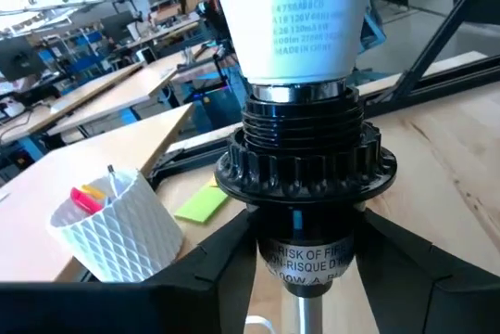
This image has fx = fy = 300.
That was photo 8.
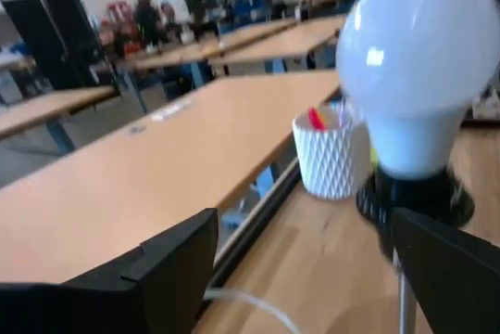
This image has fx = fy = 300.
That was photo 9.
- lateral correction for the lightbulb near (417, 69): Right.
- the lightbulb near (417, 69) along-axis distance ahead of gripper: 1.0 in.
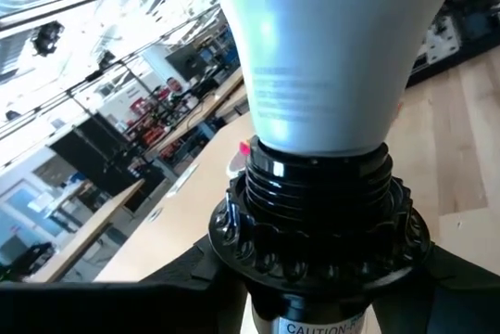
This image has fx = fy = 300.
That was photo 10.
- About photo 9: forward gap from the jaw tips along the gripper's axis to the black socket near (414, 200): 1.9 in.
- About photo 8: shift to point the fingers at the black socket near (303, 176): Left 0.2 in / up 1.0 in.
